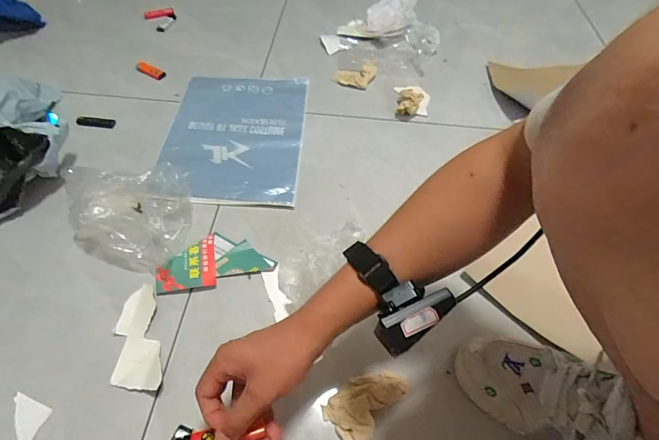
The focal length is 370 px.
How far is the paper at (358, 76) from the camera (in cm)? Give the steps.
Opposite edges: (334, 80), (377, 68)
Physical span ≈ 10.1 cm
Span in the image = sqrt((377 - 334)^2 + (80 - 68)^2) = 45 px
Depth = focal length * physical span / span in the image = 370 * 10.1 / 45 = 83.0 cm
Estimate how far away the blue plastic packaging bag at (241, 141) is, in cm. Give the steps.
Opposite edges: (163, 144), (302, 143)
Physical span ≈ 27.6 cm
Span in the image = sqrt((302 - 163)^2 + (144 - 143)^2) = 139 px
Depth = focal length * physical span / span in the image = 370 * 27.6 / 139 = 73.5 cm
